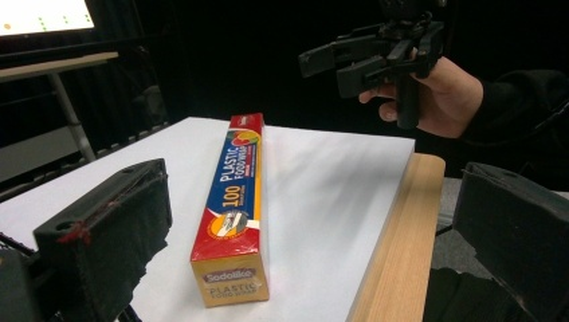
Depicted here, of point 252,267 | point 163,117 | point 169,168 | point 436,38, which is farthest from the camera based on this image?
point 163,117

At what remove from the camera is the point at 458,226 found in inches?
3.40

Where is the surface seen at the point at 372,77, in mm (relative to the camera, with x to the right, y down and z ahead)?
(72, -69, 239)

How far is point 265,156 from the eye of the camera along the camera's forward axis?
458mm

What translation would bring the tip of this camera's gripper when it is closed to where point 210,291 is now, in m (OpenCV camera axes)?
(-0.067, 0.093, 0.111)

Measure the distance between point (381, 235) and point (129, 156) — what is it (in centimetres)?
44.5

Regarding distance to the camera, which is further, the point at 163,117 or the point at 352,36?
the point at 163,117

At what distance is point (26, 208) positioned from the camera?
0.396 metres

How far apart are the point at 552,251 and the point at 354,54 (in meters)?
0.283

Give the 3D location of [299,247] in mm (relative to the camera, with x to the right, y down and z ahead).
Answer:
(15, 84, 284)

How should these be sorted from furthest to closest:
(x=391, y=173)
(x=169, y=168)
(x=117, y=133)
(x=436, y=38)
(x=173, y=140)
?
(x=117, y=133) > (x=173, y=140) > (x=169, y=168) > (x=391, y=173) > (x=436, y=38)

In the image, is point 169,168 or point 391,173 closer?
point 391,173

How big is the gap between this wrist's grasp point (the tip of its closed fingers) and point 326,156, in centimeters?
34.1

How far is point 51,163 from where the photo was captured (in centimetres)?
152.8

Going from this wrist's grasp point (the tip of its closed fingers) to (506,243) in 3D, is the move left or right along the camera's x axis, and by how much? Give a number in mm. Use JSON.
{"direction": "right", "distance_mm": 45}

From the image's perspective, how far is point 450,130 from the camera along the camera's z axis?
0.332m

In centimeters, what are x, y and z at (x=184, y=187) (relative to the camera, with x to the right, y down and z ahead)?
(-14.0, 3.6, 40.7)

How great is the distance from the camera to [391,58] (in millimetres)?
238

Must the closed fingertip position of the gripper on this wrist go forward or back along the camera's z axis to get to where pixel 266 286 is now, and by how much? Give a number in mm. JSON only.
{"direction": "forward", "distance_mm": 112}

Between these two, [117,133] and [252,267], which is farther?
[117,133]

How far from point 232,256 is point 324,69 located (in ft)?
0.713

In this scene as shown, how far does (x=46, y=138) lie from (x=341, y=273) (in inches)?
69.39

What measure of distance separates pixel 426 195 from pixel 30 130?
1.888 meters

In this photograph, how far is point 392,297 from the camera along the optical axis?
9.74 inches

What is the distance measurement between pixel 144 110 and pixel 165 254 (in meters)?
1.515

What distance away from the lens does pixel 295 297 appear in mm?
235

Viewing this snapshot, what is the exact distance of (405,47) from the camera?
248mm
